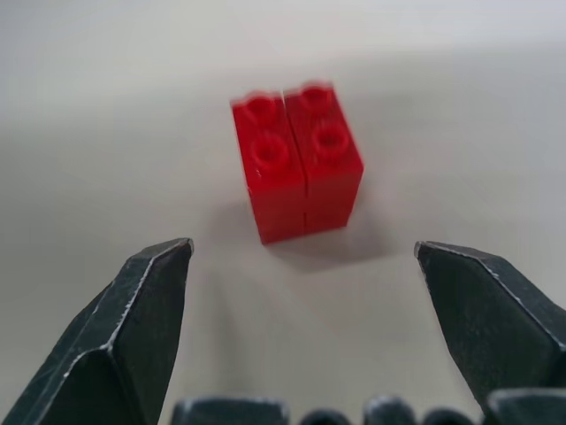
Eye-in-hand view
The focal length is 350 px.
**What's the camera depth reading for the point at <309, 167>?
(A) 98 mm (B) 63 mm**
(A) 98 mm

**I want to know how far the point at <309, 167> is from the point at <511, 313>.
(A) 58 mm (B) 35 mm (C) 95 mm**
(A) 58 mm

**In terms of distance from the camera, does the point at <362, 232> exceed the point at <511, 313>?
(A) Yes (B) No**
(A) Yes

